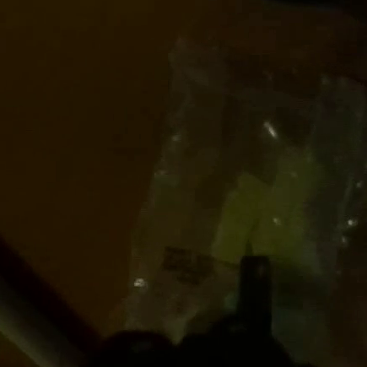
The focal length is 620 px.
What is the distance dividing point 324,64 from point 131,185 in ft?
0.212

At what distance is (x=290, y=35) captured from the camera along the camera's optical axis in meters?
0.162

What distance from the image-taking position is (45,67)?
0.553 feet

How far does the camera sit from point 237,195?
0.574 ft

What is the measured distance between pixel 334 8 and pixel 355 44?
0.039ft

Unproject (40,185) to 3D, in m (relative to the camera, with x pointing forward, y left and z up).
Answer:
(0.184, 0.041, -0.001)

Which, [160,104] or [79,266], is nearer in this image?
[160,104]

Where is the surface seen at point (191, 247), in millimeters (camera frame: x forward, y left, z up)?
(183, -3, -19)

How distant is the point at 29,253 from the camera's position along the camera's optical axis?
19.6 cm

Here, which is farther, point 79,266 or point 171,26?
point 79,266

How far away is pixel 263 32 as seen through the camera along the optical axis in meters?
0.162

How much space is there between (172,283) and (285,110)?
62 millimetres

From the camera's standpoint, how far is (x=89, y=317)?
0.679 feet

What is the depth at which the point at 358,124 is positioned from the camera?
163 mm

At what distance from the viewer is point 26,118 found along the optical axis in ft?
0.575

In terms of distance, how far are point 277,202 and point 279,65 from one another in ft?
0.123

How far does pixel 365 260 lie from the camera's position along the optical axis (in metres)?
0.181

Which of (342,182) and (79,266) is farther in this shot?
(79,266)

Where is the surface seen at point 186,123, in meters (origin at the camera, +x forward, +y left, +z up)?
(0.173, -0.001, 0.017)

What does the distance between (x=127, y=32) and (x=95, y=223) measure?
2.31 inches

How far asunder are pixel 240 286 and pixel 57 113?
70 mm
